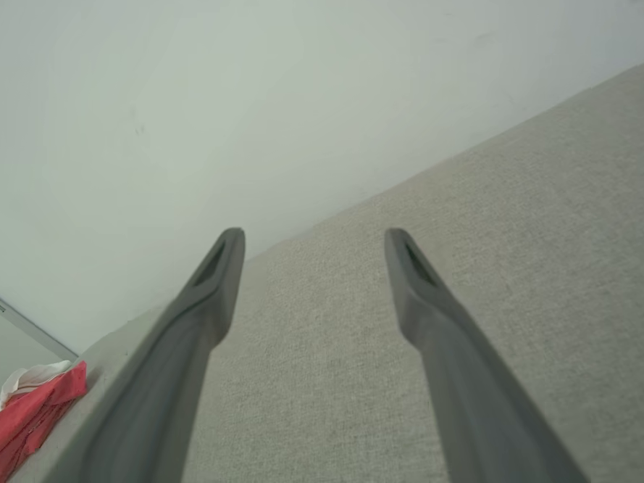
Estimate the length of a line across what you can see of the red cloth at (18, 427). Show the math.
Actual size ≈ 6.9 cm
Endpoints: (5, 408), (34, 451)
Apparent size = √((34 − 5)² + (451 − 408)²) = 52 px
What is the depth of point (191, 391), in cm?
7.0
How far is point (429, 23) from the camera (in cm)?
49.8
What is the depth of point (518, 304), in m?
0.223
